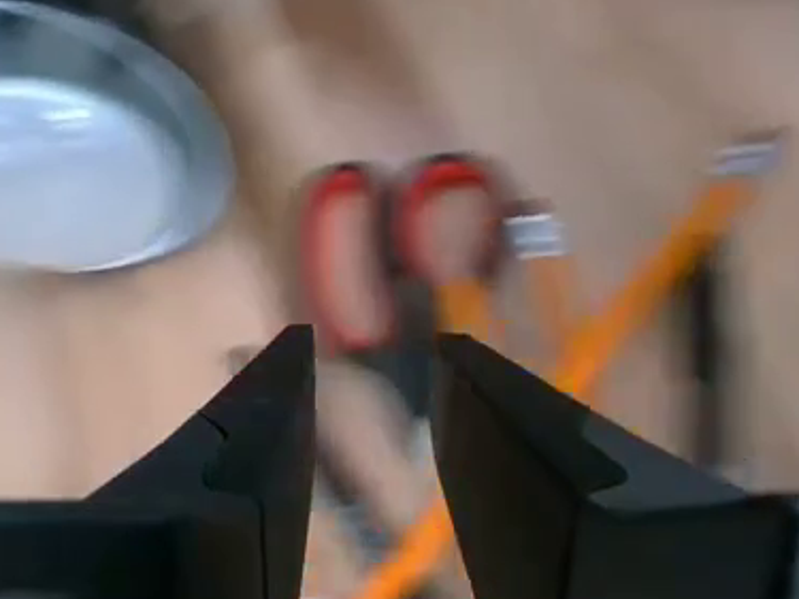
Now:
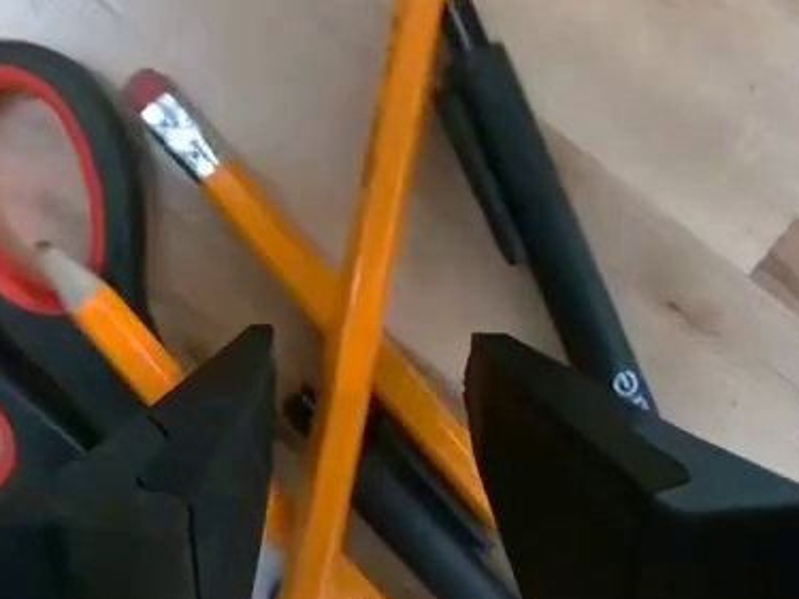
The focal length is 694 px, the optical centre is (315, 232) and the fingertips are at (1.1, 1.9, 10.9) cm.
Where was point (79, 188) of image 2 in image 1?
[479, 232]
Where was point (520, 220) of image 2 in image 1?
[707, 355]
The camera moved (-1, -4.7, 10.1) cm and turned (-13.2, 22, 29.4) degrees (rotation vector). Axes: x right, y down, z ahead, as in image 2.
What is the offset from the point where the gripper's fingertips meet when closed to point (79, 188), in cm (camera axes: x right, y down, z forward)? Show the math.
In image 1: (479, 232)
Lens distortion: small
Without the rotation = (479, 232) rotated by (13.2, -22, -29.4) degrees = (157, 61)
Shift in y = 61 - 188 = -127 px
Pixels from centre = 61 - 232 = -171 px
Depth = (focal length * move down - pixels from centre * move ahead) / shift = (694 * (-4.7) - (-171) * 10.1) / (-127) = (-3261.8 - (-1727.1)) / (-127) = -1534.7 / (-127) = 12.1 cm
Right of the camera = (x - centre x) * depth / focal length = (79 - 315) * 12.1 / 694 = -4.1 cm
Down from the camera = (y - centre y) * depth / focal length = (188 - 232) * 12.1 / 694 = -0.8 cm
Offset = (right, down, depth) - fingertips = (-4.1, -0.8, 12.1) - (1.1, 1.9, 10.9) = (-5.2, -2.7, 1.2) cm
Would closing now pinch that exact spot? no
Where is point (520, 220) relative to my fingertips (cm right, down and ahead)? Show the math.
In image 1: (707, 355)
Lens distortion: small
Without the rotation = (707, 355) rotated by (13.2, -22, -29.4) degrees = (388, 72)
Shift in y = 72 - 220 = -148 px
Pixels from centre = 72 - 232 = -160 px
Depth = (focal length * move down - pixels from centre * move ahead) / shift = (694 * (-4.7) - (-160) * 10.1) / (-148) = (-3261.8 - (-1616)) / (-148) = -1645.8 / (-148) = 11.1 cm
Right of the camera = (x - centre x) * depth / focal length = (520 - 315) * 11.1 / 694 = 3.3 cm
Down from the camera = (y - centre y) * depth / focal length = (220 - 232) * 11.1 / 694 = -0.2 cm
Offset = (right, down, depth) - fingertips = (3.3, -0.2, 11.1) - (1.1, 1.9, 10.9) = (2.2, -2.1, 0.2) cm
Would closing now pinch that exact spot? no
